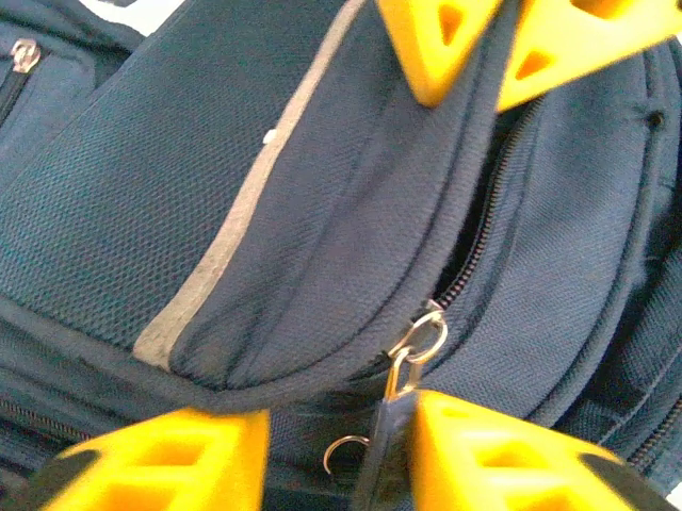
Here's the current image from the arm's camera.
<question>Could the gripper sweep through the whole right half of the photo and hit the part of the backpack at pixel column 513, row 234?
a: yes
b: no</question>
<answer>a</answer>
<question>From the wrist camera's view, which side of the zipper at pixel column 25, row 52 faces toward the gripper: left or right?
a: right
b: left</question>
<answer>a</answer>
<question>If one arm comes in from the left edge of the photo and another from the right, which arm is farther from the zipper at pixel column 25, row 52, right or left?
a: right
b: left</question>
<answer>a</answer>
